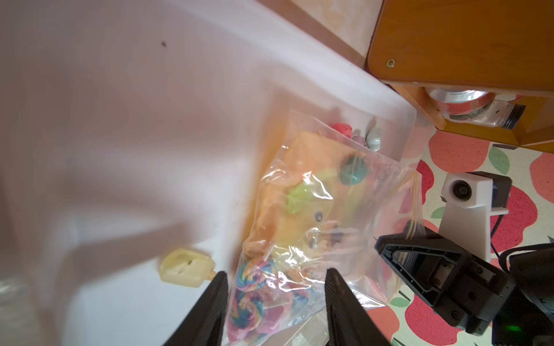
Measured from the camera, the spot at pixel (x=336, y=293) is 7.8 cm away.
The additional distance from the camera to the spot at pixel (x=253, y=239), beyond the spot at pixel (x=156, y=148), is 5.2 cm.
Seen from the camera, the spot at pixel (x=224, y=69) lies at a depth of 7.8 cm.
